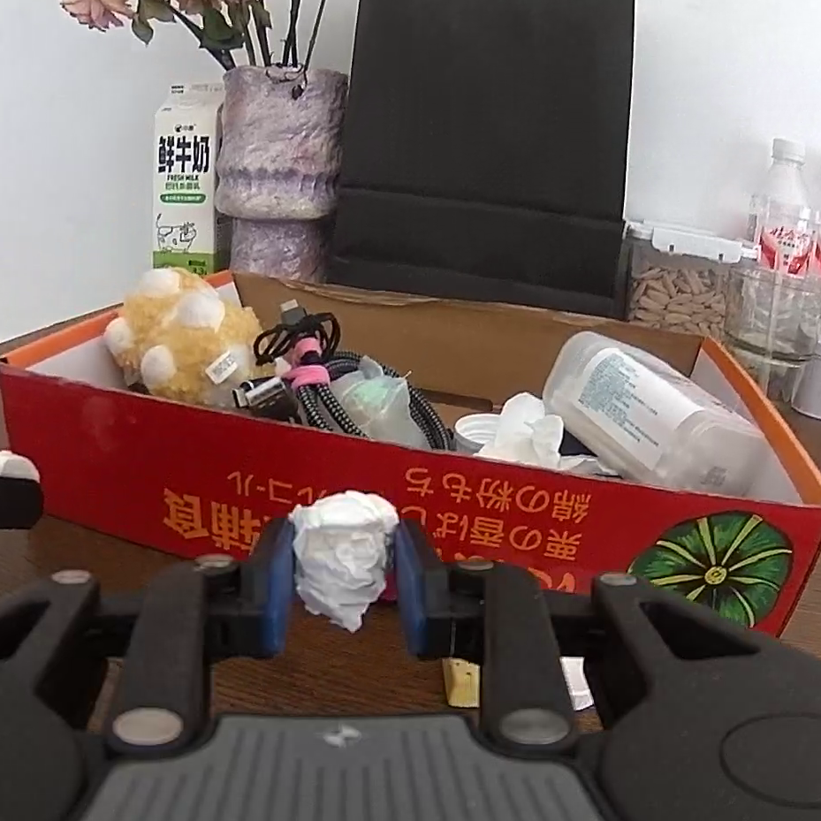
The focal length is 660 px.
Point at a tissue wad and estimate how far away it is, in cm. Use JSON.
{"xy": [344, 558], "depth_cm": 13.5}
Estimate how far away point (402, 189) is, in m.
0.556
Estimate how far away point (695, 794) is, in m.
0.042
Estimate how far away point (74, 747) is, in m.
0.049
